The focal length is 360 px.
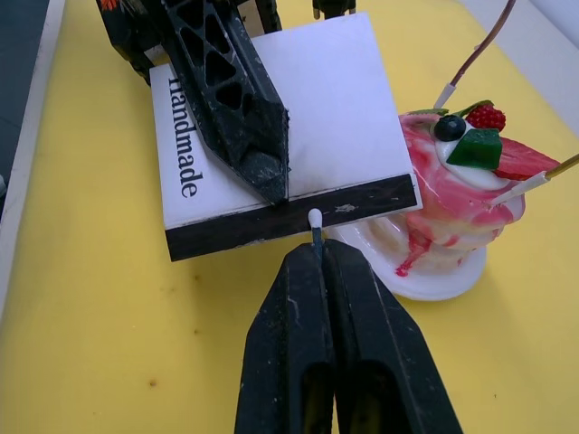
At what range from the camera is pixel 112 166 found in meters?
0.208

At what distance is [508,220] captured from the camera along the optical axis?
6.88 inches

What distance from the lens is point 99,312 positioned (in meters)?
0.163

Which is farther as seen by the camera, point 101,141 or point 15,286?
point 101,141

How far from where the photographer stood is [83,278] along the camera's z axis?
170mm

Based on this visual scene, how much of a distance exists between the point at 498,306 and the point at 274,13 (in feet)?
0.745

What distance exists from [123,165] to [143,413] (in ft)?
0.448

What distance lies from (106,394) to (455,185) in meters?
0.184

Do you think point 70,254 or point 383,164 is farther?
point 70,254

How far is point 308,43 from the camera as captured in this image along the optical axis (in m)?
0.128

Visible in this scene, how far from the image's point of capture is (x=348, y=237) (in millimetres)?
209

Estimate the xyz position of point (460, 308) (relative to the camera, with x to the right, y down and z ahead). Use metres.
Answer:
(0.111, 0.062, 0.226)

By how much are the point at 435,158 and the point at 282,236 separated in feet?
0.339

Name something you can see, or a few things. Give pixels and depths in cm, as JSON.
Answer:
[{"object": "match", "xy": [316, 231], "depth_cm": 10.5}]

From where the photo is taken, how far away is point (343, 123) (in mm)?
118

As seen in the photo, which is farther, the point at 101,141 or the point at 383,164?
the point at 101,141

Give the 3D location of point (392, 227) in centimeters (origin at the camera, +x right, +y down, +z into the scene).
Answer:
(5.7, 0.8, 19.4)

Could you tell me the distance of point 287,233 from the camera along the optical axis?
113 mm
